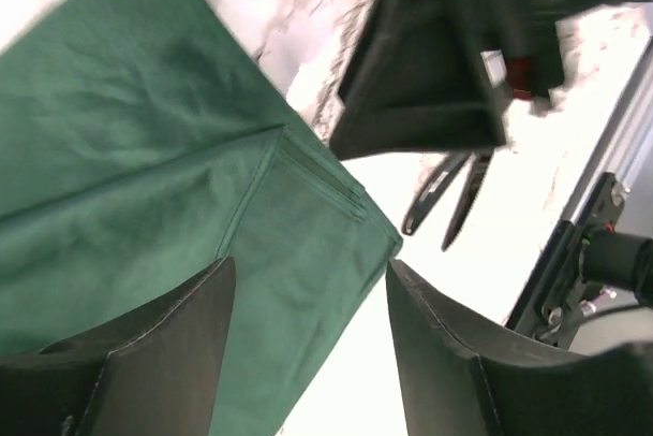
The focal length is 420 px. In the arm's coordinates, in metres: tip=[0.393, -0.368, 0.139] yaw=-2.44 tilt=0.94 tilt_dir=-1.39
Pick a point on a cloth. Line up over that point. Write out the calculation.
Cloth: pixel (145, 158)
Spot straight below the gripper: (214, 234)
Gap right in the picture ≈ -0.035 m
Gap up in the picture ≈ 0.041 m
Picture right, in the arm's axes = (cos(yaw), sin(yaw)) = (cos(-2.44), sin(-2.44)) = (-0.764, -0.645)
Picture up, in the arm's axes = (-sin(yaw), cos(yaw)) = (0.645, -0.764)
Move = gap right · picture right + gap up · picture up = -0.035 · (-0.764, -0.645) + 0.041 · (0.645, -0.764) = (0.053, -0.009) m
Target = tip + move = (0.393, -0.368) + (0.053, -0.009) = (0.446, -0.377) m
Distance to move = √(0.053² + (-0.009)²) = 0.054 m
Already lined up (within 0.02 m)? 0.054 ≥ 0.02, so no
